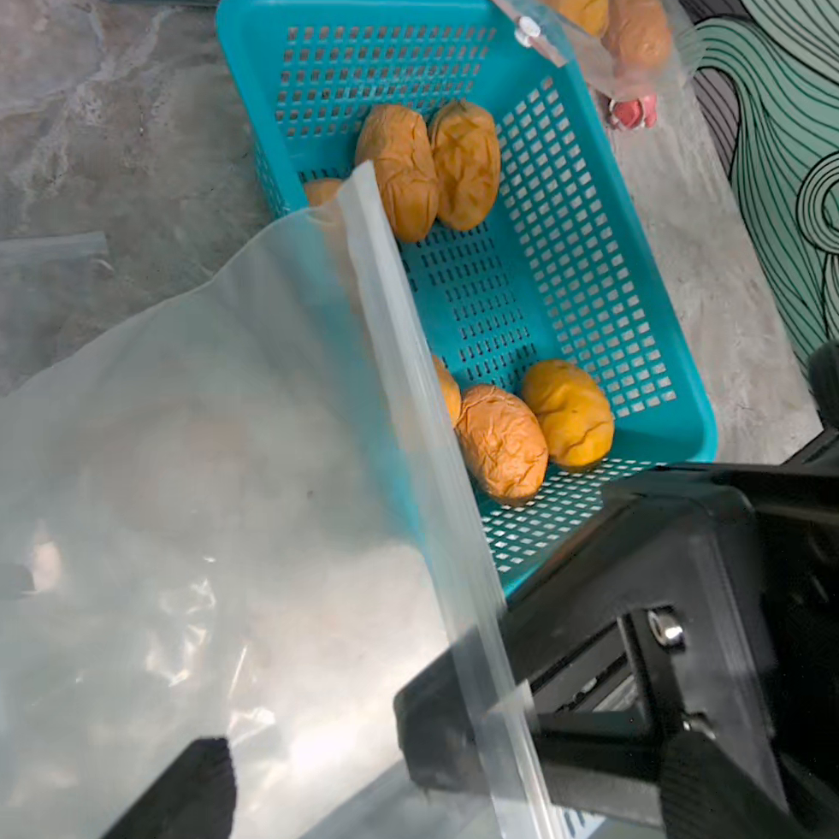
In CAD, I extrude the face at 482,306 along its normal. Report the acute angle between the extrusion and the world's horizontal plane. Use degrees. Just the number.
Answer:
87
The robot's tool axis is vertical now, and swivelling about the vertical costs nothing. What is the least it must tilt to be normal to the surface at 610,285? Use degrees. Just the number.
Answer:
79
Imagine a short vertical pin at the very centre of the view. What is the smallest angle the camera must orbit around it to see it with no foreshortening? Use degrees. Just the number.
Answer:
61
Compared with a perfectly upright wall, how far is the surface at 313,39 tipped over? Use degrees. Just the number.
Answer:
11
